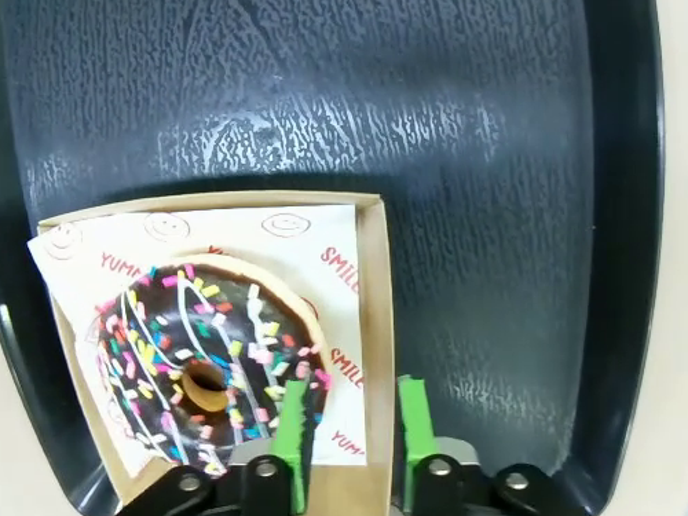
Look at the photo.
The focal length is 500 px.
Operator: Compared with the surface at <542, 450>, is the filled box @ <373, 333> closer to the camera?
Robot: Yes.
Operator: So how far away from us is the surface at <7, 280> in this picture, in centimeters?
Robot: Roughly 19.8 cm.
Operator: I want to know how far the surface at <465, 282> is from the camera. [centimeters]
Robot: Roughly 19.7 cm.
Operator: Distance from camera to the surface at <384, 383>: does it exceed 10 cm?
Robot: Yes.
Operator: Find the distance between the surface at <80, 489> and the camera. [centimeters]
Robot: Roughly 22.8 cm.
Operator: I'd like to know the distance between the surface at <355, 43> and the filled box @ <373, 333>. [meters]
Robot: Roughly 0.106 m.
